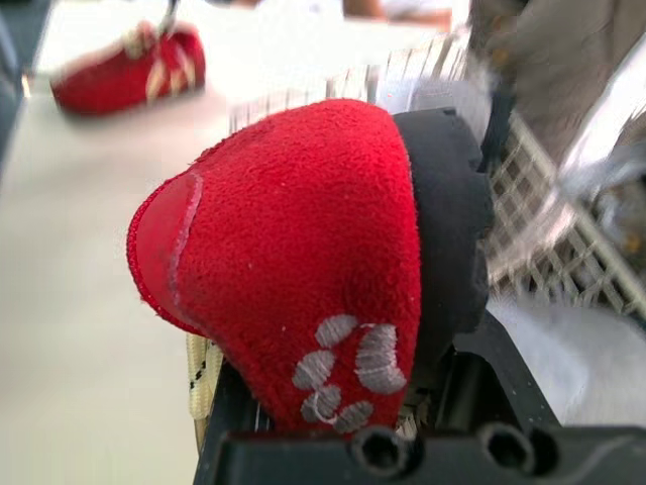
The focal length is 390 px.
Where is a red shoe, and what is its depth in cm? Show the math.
Position in the image: (148, 66)
Edges: (51, 89), (201, 47)
Apparent span = sqrt((201 - 51)^2 + (89 - 47)^2) = 156 px
Physical span: about 15.6 cm
Depth = focal length * physical span / apparent span = 390 * 15.6 / 156 = 39.0 cm
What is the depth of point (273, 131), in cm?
6.3
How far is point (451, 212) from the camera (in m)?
0.057
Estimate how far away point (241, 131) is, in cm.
7.0
